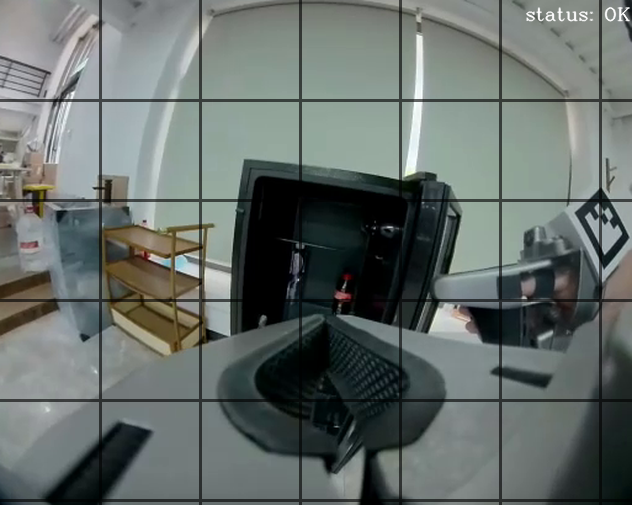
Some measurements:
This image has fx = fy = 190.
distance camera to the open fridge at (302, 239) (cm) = 69.8
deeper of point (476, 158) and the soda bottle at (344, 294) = point (476, 158)
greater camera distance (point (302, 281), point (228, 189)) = point (228, 189)
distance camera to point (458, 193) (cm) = 94.8
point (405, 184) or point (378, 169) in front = point (405, 184)
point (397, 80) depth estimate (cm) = 81.7
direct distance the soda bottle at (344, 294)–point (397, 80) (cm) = 130.3
